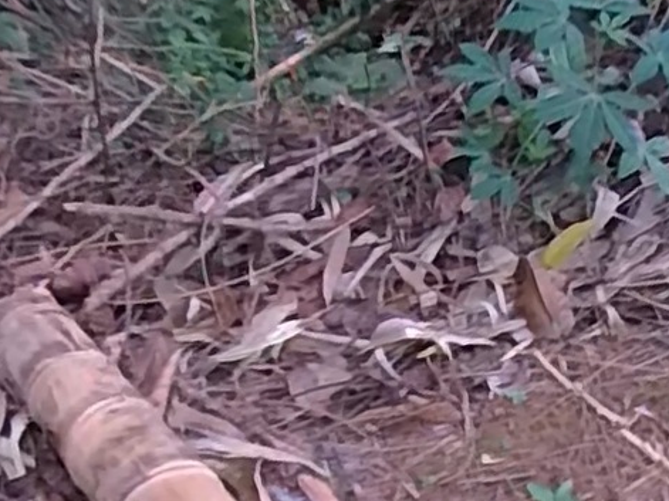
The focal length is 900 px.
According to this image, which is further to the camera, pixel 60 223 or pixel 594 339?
pixel 60 223

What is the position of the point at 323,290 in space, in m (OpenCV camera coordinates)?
(-0.013, 0.049, 1.105)

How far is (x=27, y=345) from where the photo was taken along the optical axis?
87.5cm

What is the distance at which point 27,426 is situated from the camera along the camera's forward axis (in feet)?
2.753

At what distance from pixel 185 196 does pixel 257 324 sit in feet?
1.470

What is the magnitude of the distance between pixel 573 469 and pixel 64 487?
436mm

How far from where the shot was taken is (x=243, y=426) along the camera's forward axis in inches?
32.33

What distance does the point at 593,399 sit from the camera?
0.851m

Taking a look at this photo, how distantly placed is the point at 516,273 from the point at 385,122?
0.369 meters

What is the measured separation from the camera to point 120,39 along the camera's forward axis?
232.0 cm

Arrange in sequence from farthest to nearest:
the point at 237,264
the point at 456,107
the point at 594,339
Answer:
the point at 456,107
the point at 237,264
the point at 594,339

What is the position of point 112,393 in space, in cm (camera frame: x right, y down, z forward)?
(-18.4, 12.1, 78.2)

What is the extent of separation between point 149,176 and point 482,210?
546mm

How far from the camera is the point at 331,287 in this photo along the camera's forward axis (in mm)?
1120

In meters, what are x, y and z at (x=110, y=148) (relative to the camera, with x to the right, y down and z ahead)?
(-0.346, -0.159, 1.461)

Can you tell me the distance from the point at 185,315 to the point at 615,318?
0.500 m

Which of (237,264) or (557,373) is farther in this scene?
(237,264)

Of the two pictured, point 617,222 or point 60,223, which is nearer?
point 617,222

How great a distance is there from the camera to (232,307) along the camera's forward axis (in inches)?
43.65

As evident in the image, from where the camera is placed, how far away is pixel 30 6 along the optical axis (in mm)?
2211

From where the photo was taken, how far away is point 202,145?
1.422 m

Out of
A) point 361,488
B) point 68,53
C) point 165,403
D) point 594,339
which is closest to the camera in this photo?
point 361,488

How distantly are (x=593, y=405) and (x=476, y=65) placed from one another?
0.551 meters
